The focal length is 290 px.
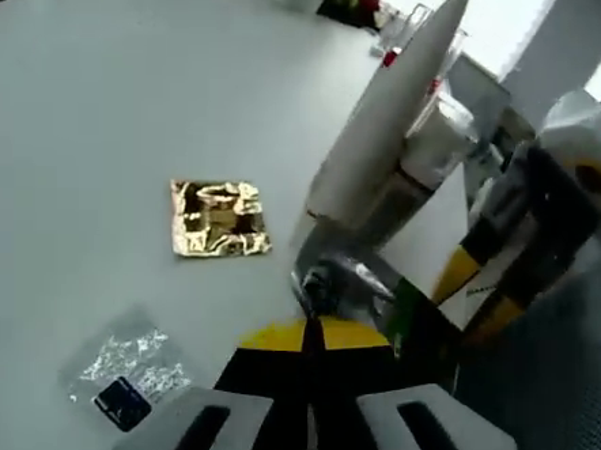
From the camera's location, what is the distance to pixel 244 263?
6.66 inches

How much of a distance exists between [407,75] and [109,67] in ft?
1.029

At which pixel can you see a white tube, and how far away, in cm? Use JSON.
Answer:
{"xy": [389, 112], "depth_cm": 11.3}

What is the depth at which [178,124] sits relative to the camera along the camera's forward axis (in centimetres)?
22.2

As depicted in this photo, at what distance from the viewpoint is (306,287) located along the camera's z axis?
136mm

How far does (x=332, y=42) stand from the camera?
610 millimetres

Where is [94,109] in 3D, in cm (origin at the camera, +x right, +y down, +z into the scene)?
(-18.4, -9.7, 19.2)

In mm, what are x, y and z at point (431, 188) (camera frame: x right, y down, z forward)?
(72, -19, 145)

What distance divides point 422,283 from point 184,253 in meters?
0.179

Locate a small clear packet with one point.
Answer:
(123, 373)

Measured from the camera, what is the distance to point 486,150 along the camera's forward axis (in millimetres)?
1400

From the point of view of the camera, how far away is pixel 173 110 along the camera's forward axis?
230mm

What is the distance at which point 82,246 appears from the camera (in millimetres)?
131

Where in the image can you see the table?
[44,135]

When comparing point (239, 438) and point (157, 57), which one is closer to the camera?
point (239, 438)

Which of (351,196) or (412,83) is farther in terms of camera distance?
(351,196)

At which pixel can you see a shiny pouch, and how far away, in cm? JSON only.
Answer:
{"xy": [346, 279], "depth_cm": 14.4}

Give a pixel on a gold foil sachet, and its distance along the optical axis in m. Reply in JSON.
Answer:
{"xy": [218, 218], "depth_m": 0.181}

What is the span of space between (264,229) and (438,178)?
0.113 metres

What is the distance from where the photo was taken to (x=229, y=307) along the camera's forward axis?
0.149 m

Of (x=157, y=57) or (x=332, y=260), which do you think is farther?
(x=157, y=57)

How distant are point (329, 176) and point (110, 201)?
13.8 centimetres
